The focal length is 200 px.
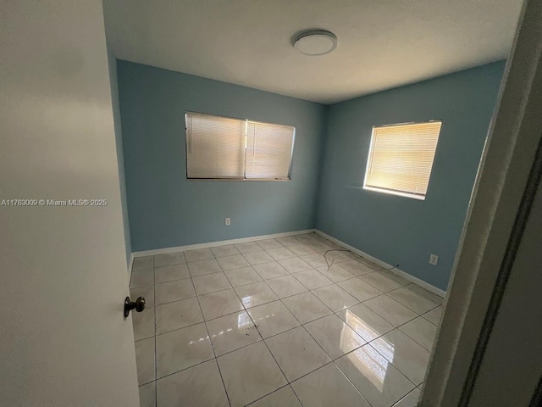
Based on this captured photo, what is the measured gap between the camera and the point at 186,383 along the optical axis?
123 cm

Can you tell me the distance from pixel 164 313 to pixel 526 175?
2.24 meters

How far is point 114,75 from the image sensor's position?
2072 mm

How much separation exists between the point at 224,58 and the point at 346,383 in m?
2.99

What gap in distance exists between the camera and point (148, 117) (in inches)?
95.5

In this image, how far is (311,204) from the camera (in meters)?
3.92

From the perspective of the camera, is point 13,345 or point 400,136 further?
point 400,136

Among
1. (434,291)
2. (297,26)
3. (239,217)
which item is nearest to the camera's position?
(297,26)

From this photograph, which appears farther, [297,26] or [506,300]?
[297,26]

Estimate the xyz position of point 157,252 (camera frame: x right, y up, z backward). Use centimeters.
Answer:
(-161, -69, -279)

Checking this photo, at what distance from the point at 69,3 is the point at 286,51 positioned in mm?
1888

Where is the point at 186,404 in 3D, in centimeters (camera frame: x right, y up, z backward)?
(-48, -115, -113)

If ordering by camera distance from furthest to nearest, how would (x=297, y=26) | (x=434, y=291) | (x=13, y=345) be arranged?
(x=434, y=291), (x=297, y=26), (x=13, y=345)

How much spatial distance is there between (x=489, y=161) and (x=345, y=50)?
6.62 feet

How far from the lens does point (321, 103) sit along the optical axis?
348 cm

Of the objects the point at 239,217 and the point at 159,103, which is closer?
the point at 159,103

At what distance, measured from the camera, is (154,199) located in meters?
2.65

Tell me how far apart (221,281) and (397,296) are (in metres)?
2.00

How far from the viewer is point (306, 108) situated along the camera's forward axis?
134 inches

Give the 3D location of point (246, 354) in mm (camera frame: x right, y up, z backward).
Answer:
(-177, -1100, -1443)

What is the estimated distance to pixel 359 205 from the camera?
315 centimetres

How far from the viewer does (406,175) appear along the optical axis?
8.44 ft

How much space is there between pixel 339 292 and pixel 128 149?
3.01 metres
